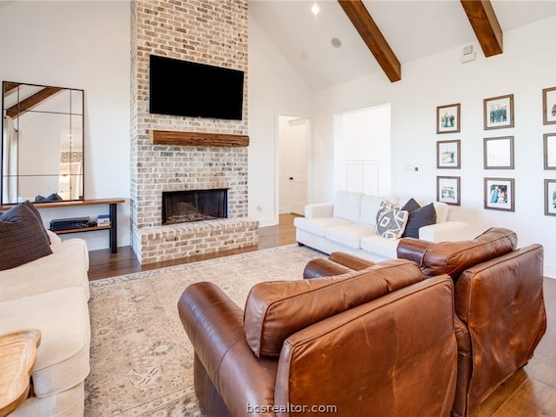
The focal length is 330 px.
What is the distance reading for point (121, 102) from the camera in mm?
4975

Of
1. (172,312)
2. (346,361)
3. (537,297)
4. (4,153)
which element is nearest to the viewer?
(346,361)

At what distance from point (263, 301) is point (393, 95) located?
5244 mm

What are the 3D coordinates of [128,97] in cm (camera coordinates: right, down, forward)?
(-219, -164, 501)

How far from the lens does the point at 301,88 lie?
7.07m

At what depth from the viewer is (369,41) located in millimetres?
4862

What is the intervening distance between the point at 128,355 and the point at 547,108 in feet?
15.4

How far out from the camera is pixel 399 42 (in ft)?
16.0

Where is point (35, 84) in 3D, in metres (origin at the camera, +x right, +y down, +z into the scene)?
(-3.10, -1.59, 4.42)

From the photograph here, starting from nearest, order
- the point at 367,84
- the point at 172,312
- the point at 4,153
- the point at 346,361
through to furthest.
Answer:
the point at 346,361 → the point at 172,312 → the point at 4,153 → the point at 367,84

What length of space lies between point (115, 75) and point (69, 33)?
0.70 meters

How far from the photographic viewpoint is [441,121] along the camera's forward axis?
4694mm

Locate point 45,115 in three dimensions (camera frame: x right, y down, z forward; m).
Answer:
(-3.02, -1.22, 4.49)

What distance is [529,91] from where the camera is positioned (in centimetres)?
375

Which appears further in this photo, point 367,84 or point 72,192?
point 367,84

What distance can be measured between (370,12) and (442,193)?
2.77 meters

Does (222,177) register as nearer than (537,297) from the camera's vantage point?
No

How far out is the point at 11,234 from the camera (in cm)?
257

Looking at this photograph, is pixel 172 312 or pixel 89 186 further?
pixel 89 186

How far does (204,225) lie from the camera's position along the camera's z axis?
482 cm

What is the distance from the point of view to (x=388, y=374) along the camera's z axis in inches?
46.0

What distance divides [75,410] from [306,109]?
21.6ft

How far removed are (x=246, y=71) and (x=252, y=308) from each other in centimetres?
491
